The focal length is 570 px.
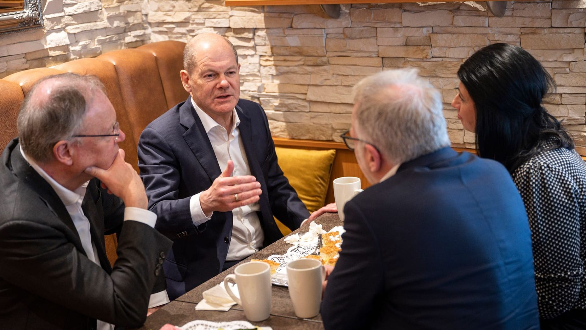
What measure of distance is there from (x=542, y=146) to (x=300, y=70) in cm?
194

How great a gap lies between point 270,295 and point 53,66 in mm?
2169

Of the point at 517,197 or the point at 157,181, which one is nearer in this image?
the point at 517,197

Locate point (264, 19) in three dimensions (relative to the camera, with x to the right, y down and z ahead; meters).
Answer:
(-0.17, -0.89, 3.48)

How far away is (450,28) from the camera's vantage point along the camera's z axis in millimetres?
2969

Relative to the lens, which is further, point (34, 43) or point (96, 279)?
point (34, 43)

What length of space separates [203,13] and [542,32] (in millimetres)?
2032

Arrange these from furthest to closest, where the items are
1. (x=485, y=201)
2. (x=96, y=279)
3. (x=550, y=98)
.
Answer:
1. (x=550, y=98)
2. (x=96, y=279)
3. (x=485, y=201)

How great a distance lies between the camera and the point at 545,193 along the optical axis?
1606mm

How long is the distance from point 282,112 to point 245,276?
7.34 feet

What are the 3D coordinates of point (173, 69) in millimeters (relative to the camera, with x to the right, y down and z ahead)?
(-726, -581, 3453)

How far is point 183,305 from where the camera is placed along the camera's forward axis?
1.61 m

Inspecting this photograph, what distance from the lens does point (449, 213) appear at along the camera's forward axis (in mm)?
1214

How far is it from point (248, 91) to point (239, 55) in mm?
234

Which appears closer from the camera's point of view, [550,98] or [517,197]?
[517,197]

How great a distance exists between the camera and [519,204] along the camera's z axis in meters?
1.34

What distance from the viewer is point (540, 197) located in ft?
5.28

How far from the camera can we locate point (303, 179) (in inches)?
135

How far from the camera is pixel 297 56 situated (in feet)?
11.3

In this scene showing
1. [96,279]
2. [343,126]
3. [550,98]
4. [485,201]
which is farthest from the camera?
[343,126]

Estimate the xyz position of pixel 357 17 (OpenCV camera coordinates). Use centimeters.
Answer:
(36, -83, 319)

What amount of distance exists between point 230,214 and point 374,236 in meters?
1.23

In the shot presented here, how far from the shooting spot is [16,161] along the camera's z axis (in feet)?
5.15
